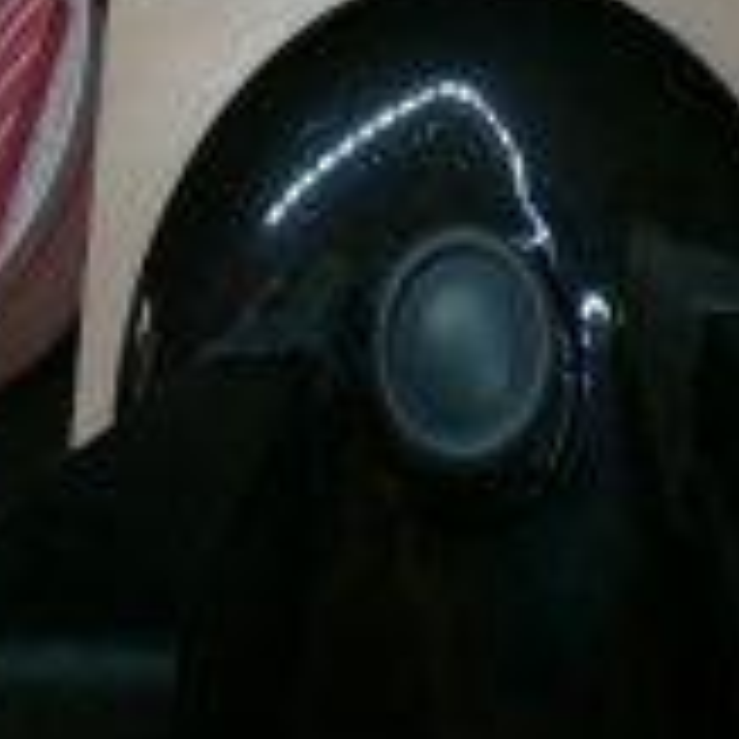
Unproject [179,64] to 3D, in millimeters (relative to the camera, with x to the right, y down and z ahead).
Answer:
(-34, -41, 190)

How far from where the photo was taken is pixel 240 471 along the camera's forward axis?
0.094 metres

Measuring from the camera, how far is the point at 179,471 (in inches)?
3.72

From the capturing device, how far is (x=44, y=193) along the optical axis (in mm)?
253

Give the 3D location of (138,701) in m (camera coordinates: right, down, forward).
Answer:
(-0.015, 0.016, 0.075)

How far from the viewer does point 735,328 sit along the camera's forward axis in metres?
0.109

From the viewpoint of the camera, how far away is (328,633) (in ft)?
0.437

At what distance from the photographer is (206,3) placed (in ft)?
0.629

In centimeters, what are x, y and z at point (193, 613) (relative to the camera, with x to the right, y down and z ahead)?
(-1.2, 1.3, 7.9)

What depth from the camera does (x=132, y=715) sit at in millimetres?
75

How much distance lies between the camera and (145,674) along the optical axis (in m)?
0.076

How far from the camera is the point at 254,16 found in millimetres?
190
